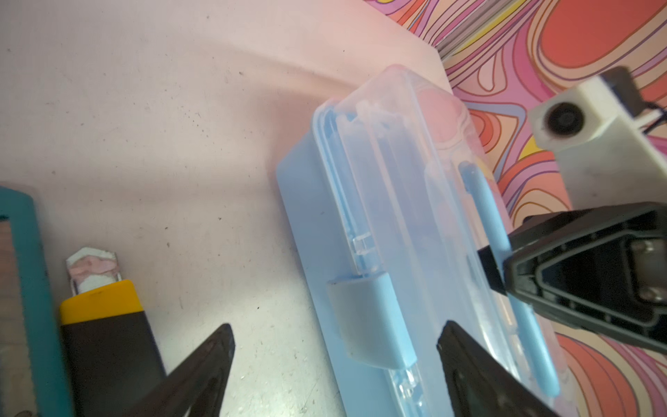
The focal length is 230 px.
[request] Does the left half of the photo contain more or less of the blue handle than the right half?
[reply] less
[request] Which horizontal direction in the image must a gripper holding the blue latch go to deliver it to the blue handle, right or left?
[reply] right
